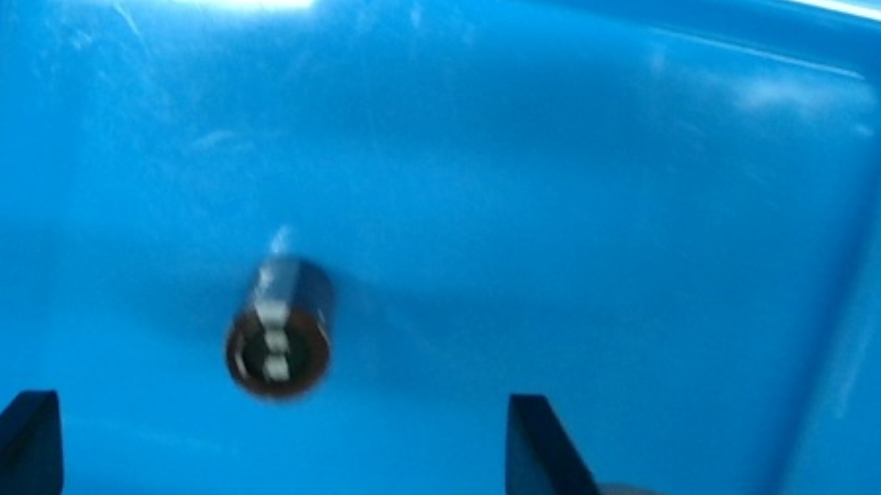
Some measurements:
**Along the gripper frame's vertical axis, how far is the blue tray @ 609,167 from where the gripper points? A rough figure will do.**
Move 2 inches up.

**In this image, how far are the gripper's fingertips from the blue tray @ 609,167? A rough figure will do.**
Distance is 5 inches.

